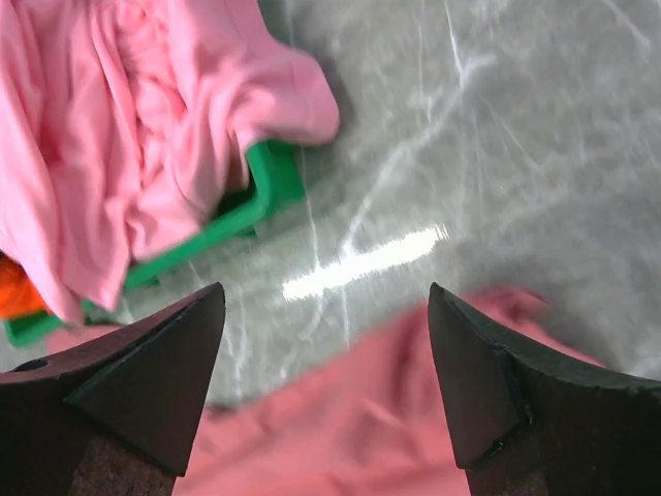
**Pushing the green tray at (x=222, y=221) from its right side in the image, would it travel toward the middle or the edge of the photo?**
the edge

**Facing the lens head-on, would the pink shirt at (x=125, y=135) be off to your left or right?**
right

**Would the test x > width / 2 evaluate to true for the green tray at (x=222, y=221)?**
no

